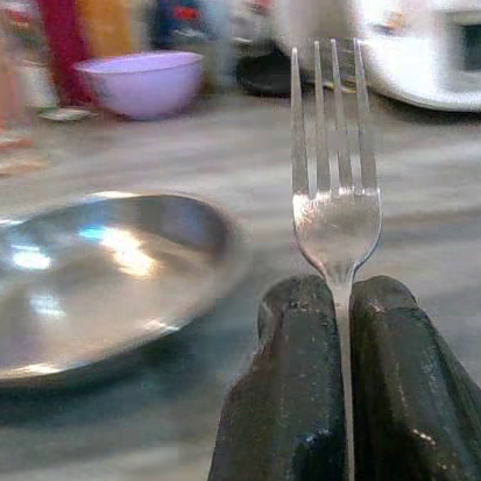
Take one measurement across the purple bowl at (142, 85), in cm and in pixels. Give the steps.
True size ~ 12.8 cm
Opposite edges: (93, 90), (201, 81)
Size in pixels = sqrt((201 - 93)**2 + (90 - 81)**2) = 108 px
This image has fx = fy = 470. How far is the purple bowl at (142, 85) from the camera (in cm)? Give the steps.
Depth = focal length * true size / size in pixels = 470 * 12.8 / 108 = 55.7 cm
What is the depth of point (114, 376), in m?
0.191
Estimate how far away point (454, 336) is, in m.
0.198
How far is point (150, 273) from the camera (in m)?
0.246
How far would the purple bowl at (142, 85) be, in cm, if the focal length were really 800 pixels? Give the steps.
Depth = focal length * true size / size in pixels = 800 * 12.8 / 108 = 94.8 cm
